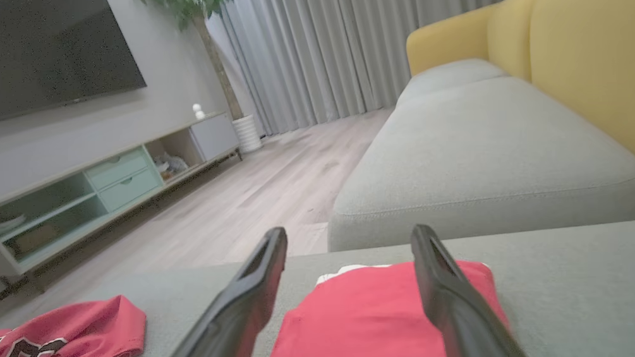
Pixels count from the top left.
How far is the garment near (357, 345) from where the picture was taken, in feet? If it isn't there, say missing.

0.6 feet

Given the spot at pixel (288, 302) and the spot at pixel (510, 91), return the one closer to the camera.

the spot at pixel (288, 302)

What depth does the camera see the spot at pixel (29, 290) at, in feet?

5.7 feet

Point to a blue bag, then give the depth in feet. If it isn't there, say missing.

missing

